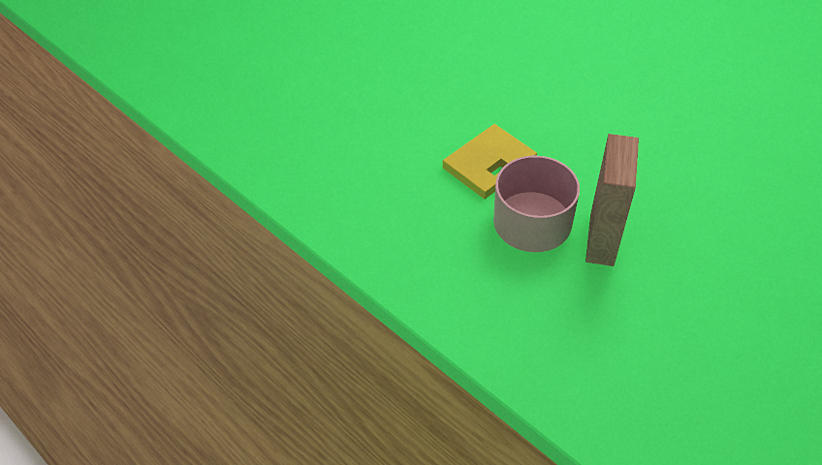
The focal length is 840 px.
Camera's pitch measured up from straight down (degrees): 39°
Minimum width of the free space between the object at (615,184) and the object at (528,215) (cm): 1.6 cm
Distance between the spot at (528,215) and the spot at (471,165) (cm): 12.6 cm
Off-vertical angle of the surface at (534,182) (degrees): 1°
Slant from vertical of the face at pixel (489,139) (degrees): 90°
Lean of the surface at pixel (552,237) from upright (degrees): 1°
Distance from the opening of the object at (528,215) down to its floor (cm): 5.3 cm
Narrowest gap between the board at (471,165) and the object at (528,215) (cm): 1.5 cm
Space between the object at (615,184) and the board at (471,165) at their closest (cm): 9.1 cm
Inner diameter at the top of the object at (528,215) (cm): 7.8 cm
